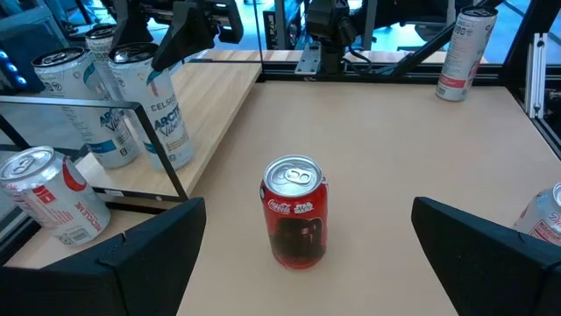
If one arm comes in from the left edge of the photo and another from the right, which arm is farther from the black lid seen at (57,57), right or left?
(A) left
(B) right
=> (B) right
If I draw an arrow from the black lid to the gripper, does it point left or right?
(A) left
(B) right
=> (B) right
